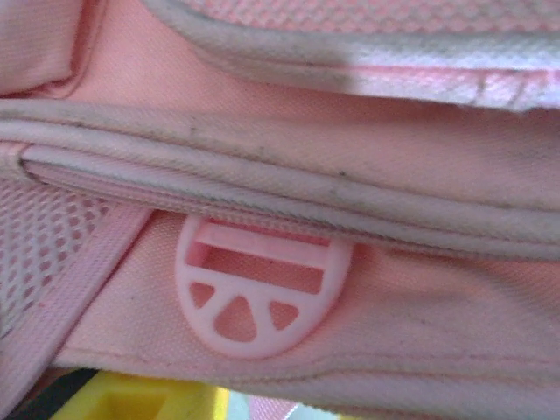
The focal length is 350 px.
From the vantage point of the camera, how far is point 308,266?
0.068m

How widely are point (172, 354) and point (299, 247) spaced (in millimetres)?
31

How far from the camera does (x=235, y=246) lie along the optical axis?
7.1 centimetres

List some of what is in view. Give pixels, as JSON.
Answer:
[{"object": "pink buckle", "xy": [258, 303]}]

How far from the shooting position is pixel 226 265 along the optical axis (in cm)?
7.3

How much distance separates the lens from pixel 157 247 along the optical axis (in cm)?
7.7

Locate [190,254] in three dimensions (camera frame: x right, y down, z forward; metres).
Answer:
(-0.018, 0.009, 0.071)

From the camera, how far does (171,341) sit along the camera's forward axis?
6.3 centimetres

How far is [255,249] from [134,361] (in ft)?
0.098

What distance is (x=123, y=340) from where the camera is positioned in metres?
0.063

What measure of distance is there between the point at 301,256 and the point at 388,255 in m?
0.017

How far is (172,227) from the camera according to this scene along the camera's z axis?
7.9cm

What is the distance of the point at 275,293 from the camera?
0.066 m

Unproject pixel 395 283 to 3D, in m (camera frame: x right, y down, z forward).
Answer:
(0.022, 0.014, 0.065)
